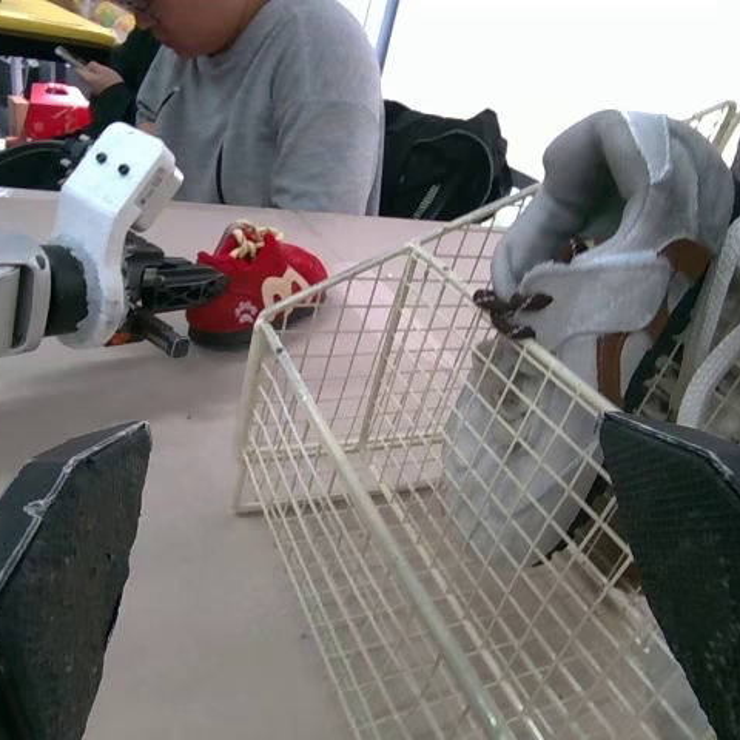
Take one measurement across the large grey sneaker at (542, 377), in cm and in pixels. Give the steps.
True span ≈ 16.5 cm
Edge pixels: (463, 532), (675, 121)
Span in the image = sqrt((675 - 463)^2 + (532 - 121)^2) = 462 px
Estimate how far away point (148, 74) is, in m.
0.950
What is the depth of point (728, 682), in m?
0.069
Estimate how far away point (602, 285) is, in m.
0.175
